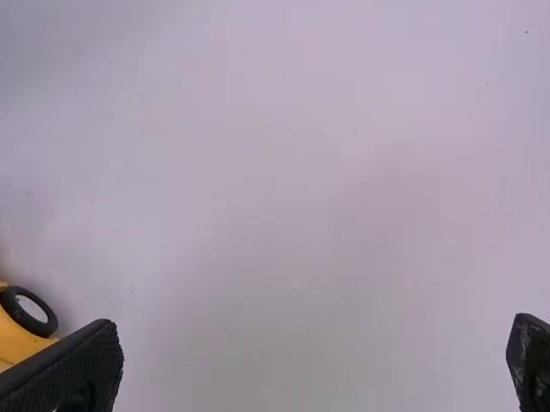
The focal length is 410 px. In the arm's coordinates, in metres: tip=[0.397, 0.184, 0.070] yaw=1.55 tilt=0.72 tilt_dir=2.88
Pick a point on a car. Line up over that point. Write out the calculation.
Car: pixel (16, 321)
Spot straight below the gripper: (269, 315)
Offset right in the picture ≈ -0.100 m
Offset up in the picture ≈ 0.001 m
Picture right, in the arm's axes = (cos(yaw), sin(yaw)) = (cos(1.55), sin(1.55)) = (0.021, 1.000)
Picture up, in the arm's axes = (-sin(yaw), cos(yaw)) = (-1.000, 0.021)
Move = offset right × picture right + offset up × picture up = -0.100 × (0.021, 1.000) + 0.001 × (-1.000, 0.021) = (-0.003, -0.100) m
New position = tip + move = (0.397, 0.184) + (-0.003, -0.100) = (0.394, 0.084) m
Distance to move = √((-0.003)² + (-0.100)²) = 0.100 m
Lined up before the move (within 0.02 m)? 0.100 ≥ 0.02, so no
